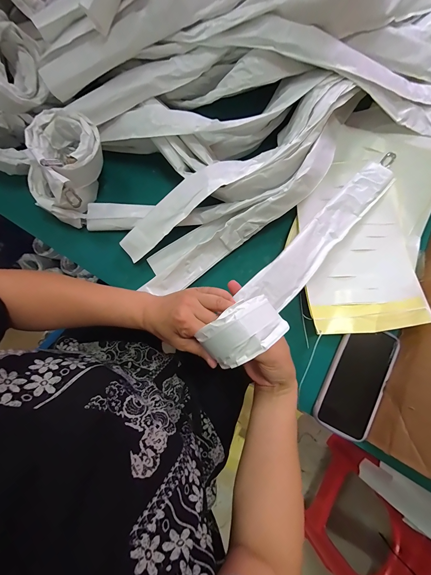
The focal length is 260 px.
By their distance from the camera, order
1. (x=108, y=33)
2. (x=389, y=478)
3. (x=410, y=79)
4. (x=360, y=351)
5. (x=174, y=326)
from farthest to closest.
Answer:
(x=389, y=478) → (x=360, y=351) → (x=410, y=79) → (x=108, y=33) → (x=174, y=326)

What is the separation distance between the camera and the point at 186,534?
0.671 ft

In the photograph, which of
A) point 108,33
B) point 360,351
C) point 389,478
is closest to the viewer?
point 108,33

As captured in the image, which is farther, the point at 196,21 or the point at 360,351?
the point at 360,351

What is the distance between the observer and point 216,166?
397mm

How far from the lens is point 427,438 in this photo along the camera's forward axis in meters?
0.32

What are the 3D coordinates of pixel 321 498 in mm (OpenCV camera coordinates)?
(387, 767, 948)

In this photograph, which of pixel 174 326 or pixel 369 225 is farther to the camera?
pixel 369 225

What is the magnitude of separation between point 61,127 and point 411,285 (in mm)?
589

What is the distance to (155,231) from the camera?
1.327 feet

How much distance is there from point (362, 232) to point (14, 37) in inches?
23.78

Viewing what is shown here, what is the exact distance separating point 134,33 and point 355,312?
525 mm

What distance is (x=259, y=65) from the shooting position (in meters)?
0.39

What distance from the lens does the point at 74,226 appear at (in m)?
0.43

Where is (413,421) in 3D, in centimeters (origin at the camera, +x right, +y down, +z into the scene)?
(25.8, 17.6, 34.1)

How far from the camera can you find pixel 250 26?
0.38 m

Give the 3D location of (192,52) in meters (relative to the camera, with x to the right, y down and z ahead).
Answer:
(-0.036, -0.370, 0.411)

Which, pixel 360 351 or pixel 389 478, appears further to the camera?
pixel 389 478

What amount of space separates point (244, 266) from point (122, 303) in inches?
8.12

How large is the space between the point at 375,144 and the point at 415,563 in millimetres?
940

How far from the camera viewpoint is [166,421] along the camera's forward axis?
11.10 inches

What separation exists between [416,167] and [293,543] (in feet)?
1.88

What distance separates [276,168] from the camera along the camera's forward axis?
0.38m
